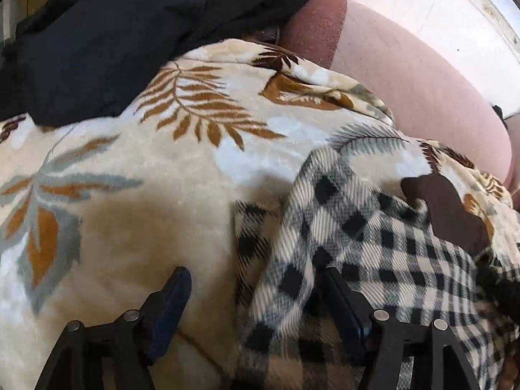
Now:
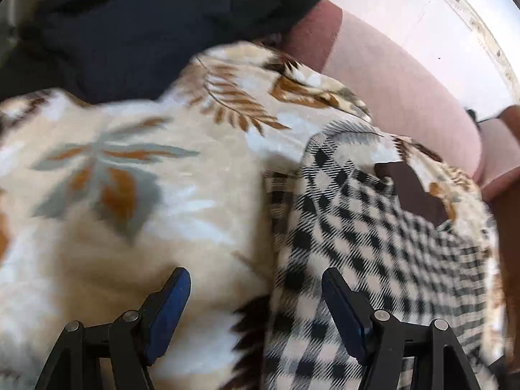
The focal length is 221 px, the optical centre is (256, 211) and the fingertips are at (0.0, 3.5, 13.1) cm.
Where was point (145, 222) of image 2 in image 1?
[57, 286]
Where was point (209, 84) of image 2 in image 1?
[178, 89]
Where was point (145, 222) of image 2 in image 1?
[56, 287]
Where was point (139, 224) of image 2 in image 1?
[50, 288]
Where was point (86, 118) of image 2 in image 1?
[42, 144]
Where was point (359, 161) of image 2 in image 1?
[381, 174]
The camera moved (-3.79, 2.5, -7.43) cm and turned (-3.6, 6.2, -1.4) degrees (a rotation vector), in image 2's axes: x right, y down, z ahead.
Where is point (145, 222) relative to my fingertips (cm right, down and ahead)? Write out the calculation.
Same point in image 1: (57, 286)
Lens distortion: too large to triangulate
Estimated depth ≈ 14.4 cm
Right of the camera ≈ -7.9 cm
Down from the camera ≈ 0.8 cm
From the fingertips = (right, down, depth) − fingertips = (-7.9, 0.8, 14.4) − (0.0, 3.5, 13.1) = (-7.9, -2.7, 1.3) cm
Between the fingers? no
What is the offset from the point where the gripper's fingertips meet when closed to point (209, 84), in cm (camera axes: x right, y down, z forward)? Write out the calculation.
Same point in image 1: (178, 89)
Lens distortion: too large to triangulate
Estimated depth ≈ 25.5 cm
Right of the camera ≈ -6.2 cm
Down from the camera ≈ -16.8 cm
From the fingertips = (right, down, depth) − fingertips = (-6.2, -16.8, 25.5) − (0.0, 3.5, 13.1) = (-6.2, -20.3, 12.4) cm
Between the fingers? no
